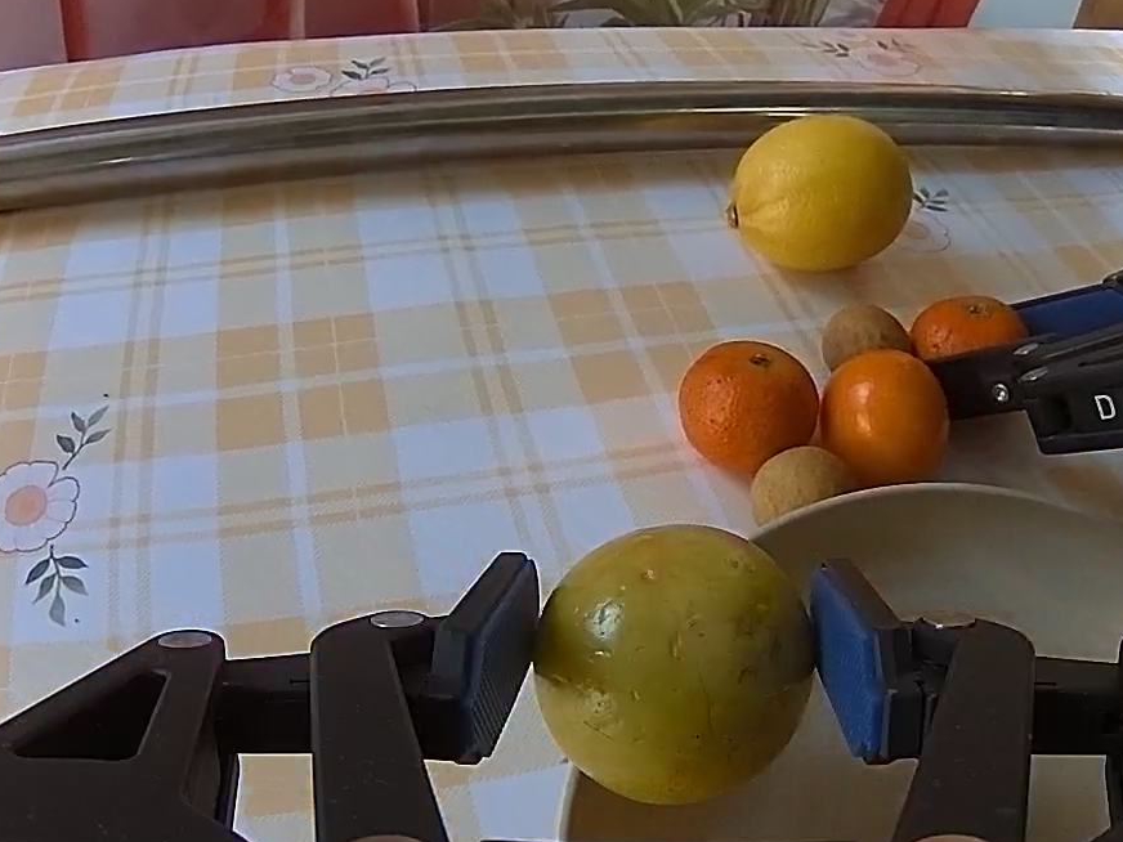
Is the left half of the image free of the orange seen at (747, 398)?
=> yes
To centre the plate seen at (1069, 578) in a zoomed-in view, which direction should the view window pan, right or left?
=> right
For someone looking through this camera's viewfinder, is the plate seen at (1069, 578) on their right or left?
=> right
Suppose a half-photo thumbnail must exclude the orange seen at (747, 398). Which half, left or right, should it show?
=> left
